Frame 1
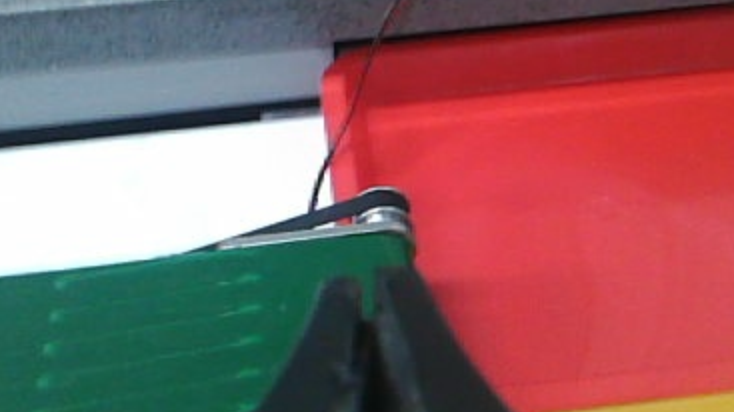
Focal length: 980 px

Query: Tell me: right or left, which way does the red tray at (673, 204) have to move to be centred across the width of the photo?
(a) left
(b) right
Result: (a)
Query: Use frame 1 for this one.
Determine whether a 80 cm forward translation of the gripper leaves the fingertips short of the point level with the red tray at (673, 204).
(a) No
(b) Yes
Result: (a)
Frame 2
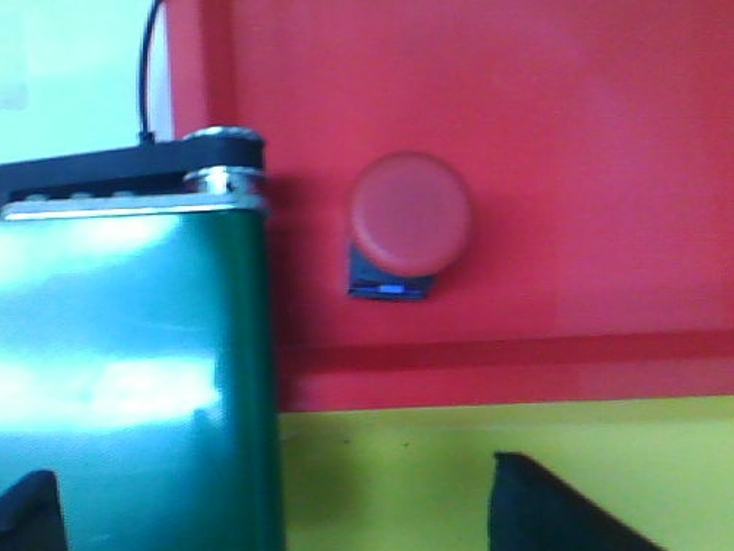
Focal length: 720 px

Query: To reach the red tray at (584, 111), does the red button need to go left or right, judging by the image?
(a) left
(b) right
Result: (b)
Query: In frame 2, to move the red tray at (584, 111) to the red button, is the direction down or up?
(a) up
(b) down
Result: (b)
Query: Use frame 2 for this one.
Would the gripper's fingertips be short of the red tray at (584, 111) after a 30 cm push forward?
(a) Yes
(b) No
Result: (b)
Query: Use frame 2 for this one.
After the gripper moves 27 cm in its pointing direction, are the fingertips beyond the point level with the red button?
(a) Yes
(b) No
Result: (a)
